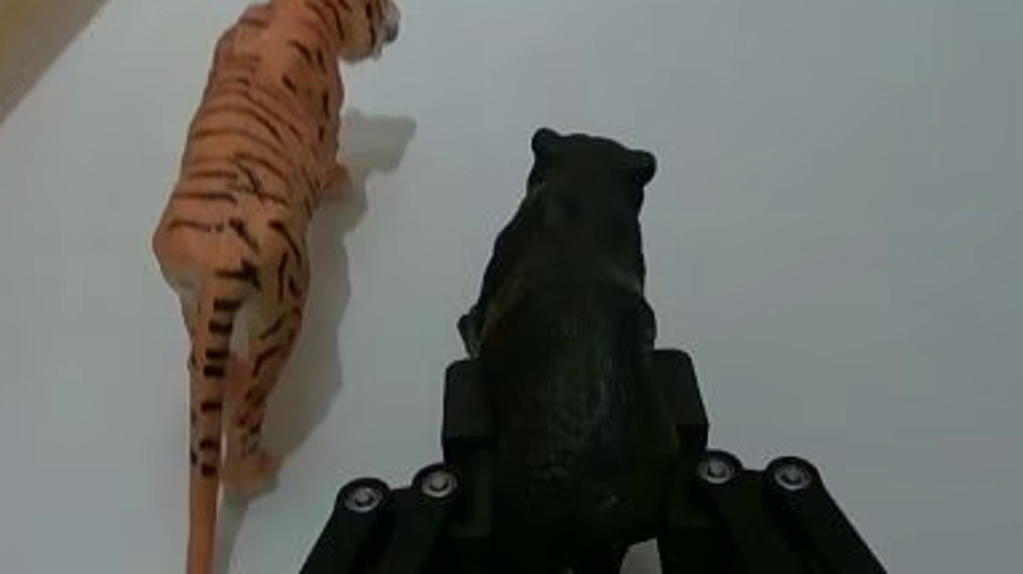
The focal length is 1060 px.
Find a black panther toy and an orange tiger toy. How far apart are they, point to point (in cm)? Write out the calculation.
Black panther toy: pixel (572, 262), depth: about 16.3 cm
Orange tiger toy: pixel (260, 209), depth: about 16.7 cm
Offset in the image plane: about 5.0 cm
Depth offset = 16.7 - 16.3 = 0.4 cm
Straight-line distance = sqrt(offset in the image plane^2 + depth offset^2) = sqrt(5.0^2 + 0.4^2) = 5.0 cm
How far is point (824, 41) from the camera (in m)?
0.314
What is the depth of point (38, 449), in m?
0.184
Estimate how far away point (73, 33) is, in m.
0.262
